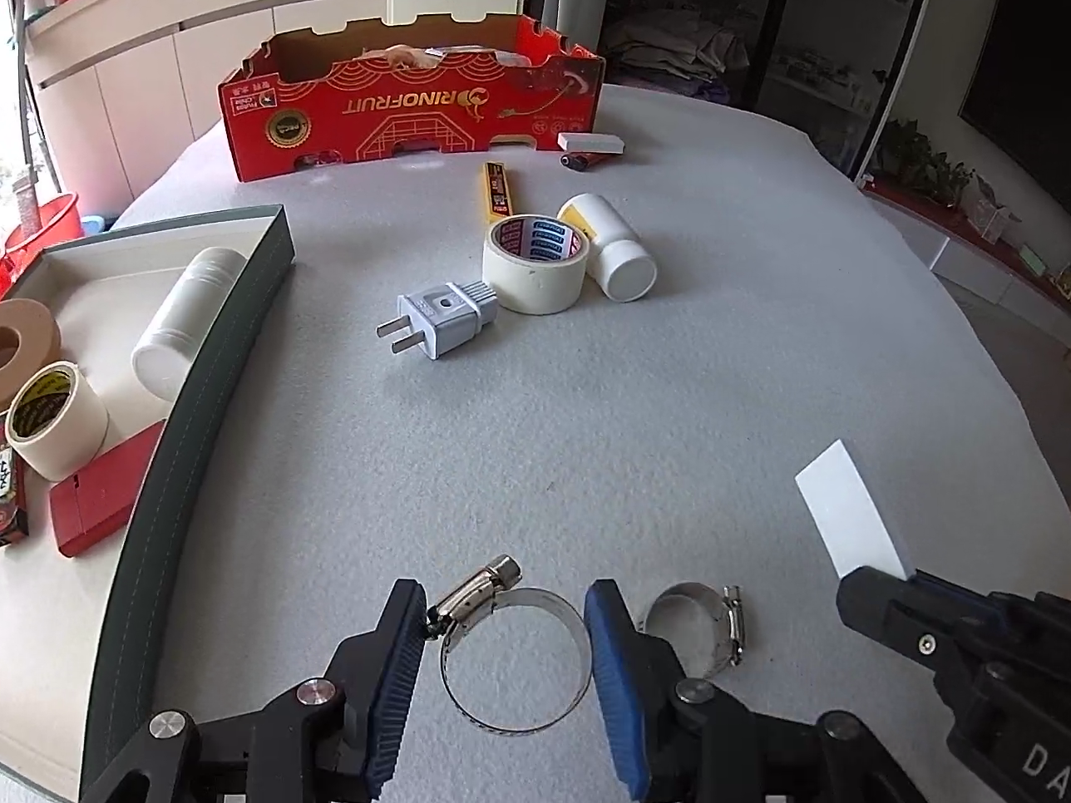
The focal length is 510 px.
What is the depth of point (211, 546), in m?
0.169
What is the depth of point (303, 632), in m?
0.157
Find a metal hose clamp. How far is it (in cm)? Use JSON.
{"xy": [516, 663], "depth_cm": 15.8}
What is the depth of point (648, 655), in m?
0.089
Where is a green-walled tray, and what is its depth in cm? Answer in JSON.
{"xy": [200, 431], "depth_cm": 17.9}
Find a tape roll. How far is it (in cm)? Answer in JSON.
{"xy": [534, 263], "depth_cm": 22.1}
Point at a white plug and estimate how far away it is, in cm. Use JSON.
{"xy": [441, 310], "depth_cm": 21.9}
